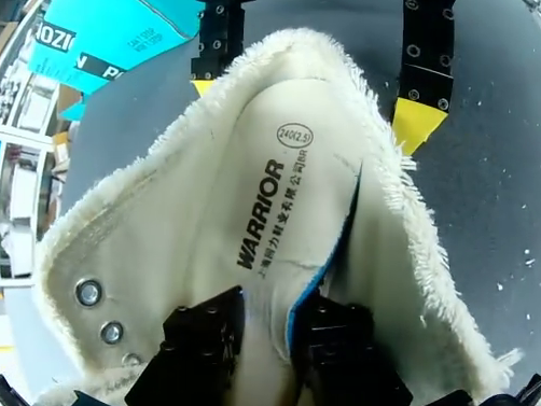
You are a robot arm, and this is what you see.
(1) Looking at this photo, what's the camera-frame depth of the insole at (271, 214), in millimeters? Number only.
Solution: 98
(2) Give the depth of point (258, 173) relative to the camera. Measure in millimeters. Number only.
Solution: 99
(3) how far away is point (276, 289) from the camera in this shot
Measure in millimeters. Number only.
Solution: 92
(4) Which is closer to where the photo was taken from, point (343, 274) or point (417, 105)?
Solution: point (417, 105)
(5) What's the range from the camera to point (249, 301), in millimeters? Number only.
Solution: 97
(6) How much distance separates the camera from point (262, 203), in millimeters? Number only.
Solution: 99
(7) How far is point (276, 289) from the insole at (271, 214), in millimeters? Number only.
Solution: 32
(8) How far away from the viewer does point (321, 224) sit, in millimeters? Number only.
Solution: 90
